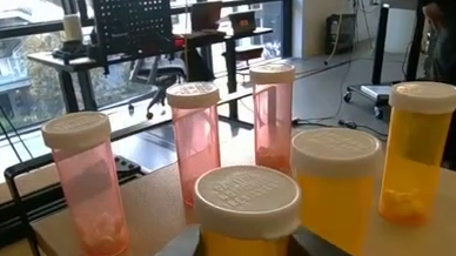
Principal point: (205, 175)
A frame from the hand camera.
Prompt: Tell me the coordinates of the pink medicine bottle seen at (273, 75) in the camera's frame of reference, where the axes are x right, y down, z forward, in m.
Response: [0.034, -0.054, 0.210]

